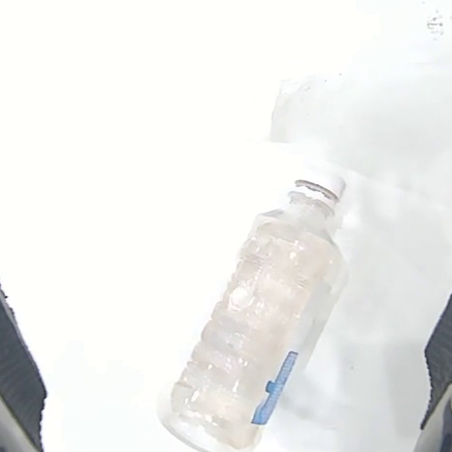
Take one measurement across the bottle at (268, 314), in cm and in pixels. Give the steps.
True size ≈ 18.0 cm
Endpoints: (202, 450), (337, 176)
Size in pixels = sqrt((337 - 202)^2 + (450 - 176)^2) = 305 px
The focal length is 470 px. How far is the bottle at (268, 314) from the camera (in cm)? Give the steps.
Depth = focal length * true size / size in pixels = 470 * 18.0 / 305 = 27.7 cm
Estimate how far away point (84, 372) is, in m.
0.340
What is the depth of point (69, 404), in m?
0.338
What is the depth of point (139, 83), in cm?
36.2
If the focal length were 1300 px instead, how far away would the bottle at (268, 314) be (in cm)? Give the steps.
Depth = focal length * true size / size in pixels = 1300 * 18.0 / 305 = 76.7 cm
